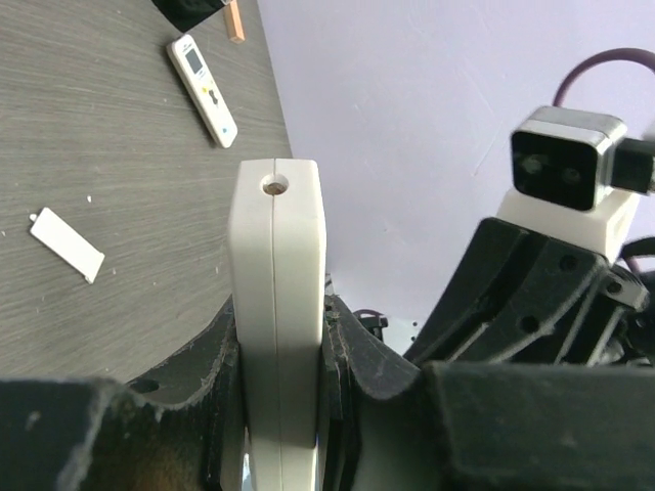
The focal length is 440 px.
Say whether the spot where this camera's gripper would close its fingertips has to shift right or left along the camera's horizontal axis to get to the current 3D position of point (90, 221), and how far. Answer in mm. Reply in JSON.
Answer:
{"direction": "left", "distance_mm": 175}

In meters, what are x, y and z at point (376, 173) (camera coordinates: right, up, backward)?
(0.088, 0.133, -0.826)

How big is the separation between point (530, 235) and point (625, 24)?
0.69 meters

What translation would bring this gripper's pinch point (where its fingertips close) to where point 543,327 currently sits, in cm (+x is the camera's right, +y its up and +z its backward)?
(10.4, -1.6, -4.3)

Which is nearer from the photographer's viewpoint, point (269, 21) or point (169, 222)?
point (169, 222)

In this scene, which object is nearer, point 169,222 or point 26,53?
point 26,53

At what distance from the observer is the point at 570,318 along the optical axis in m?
0.20

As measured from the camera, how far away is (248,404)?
109 mm

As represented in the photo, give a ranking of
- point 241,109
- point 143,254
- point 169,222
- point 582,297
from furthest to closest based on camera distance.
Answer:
point 241,109
point 169,222
point 143,254
point 582,297

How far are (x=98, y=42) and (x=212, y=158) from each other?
18.4 centimetres

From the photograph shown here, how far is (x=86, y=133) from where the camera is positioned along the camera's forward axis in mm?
350

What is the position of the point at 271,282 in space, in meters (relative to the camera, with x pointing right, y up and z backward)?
(-0.011, -0.007, -0.088)

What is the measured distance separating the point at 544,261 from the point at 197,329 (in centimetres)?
34.6

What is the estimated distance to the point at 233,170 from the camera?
589mm

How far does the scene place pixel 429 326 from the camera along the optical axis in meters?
0.21

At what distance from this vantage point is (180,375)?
3.20 inches

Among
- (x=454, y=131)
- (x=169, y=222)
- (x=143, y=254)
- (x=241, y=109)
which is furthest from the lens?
(x=454, y=131)

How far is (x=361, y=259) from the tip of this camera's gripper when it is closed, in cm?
71.3

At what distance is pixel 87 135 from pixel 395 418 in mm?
382

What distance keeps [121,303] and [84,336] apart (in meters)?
0.05

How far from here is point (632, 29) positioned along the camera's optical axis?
701 millimetres

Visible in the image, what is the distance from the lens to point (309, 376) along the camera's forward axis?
10.4cm

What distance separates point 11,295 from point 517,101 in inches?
29.86

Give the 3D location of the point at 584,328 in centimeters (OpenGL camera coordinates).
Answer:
(11.9, -3.9, -21.1)

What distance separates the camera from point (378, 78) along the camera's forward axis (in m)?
0.80

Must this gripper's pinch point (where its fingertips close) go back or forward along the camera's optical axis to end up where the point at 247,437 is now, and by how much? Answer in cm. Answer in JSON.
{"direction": "back", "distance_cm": 3.2}

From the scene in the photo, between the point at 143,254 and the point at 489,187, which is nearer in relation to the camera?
the point at 143,254
